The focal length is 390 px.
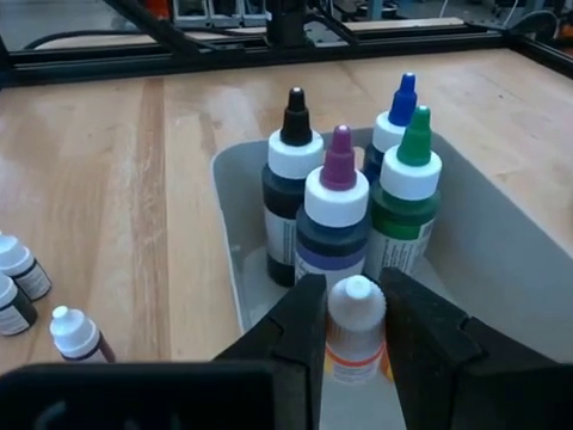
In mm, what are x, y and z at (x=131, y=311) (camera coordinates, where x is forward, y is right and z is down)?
(236, -91, 57)

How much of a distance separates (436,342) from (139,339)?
196 mm

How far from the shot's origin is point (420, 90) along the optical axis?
1.557 ft

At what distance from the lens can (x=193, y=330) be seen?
224 mm

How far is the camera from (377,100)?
1.484 feet

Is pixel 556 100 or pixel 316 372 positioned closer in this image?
pixel 316 372

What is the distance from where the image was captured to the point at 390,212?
0.181 meters

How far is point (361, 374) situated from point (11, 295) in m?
0.197

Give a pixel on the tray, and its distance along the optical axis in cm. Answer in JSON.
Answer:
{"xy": [553, 287], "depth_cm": 16.0}

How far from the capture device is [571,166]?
0.342 metres

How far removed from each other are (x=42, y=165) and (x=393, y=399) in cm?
34.4

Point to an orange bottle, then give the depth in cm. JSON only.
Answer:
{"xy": [356, 329], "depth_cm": 9.3}

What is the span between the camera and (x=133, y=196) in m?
0.319

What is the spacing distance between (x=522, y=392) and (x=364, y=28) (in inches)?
26.41

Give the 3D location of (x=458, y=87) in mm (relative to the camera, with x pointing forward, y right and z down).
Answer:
(480, 222, -163)

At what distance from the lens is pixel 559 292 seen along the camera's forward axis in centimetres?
15.6

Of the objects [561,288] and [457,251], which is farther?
[457,251]

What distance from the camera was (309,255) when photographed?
0.577ft

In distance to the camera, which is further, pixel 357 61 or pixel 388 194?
pixel 357 61
